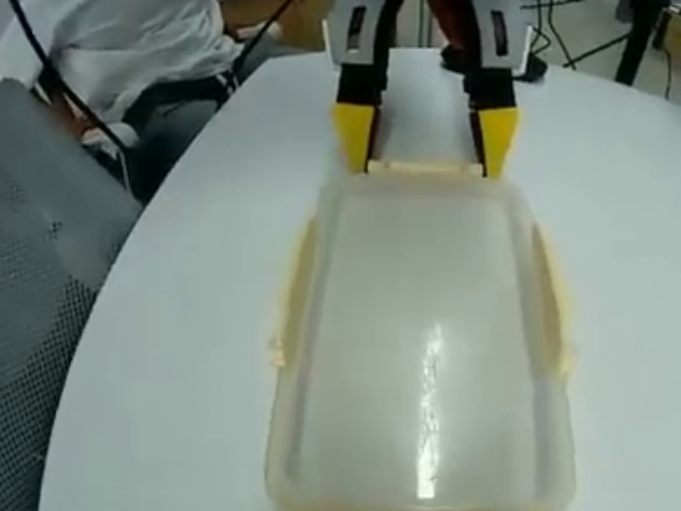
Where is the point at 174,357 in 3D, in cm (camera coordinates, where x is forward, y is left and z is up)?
(16.7, 8.1, -4.4)

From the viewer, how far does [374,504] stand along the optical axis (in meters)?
0.111

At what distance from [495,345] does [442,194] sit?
9.6 cm

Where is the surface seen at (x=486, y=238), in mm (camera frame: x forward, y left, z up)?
(183, -72, 11)

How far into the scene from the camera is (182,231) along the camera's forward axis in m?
0.225

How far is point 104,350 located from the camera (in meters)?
0.178

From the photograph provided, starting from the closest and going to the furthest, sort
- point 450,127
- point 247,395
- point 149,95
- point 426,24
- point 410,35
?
point 247,395 → point 450,127 → point 149,95 → point 426,24 → point 410,35

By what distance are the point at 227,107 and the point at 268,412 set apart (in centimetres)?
29.3

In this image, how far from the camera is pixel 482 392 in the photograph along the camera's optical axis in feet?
0.432

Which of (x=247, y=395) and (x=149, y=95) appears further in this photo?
(x=149, y=95)

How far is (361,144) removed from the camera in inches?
8.03

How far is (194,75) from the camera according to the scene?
0.742 m

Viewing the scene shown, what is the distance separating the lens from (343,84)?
0.634 feet

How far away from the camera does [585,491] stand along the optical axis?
0.100 meters

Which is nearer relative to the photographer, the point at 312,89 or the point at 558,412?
the point at 558,412

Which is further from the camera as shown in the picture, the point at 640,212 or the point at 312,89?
the point at 312,89

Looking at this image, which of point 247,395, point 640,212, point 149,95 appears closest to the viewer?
point 247,395

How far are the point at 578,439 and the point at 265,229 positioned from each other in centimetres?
18.5

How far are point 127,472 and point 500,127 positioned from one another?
24.7 cm

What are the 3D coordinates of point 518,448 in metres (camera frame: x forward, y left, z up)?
(0.116, -0.065, -0.069)

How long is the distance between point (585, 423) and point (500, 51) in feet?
0.599

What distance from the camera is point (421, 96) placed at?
29.8 centimetres

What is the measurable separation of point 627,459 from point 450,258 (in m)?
0.123
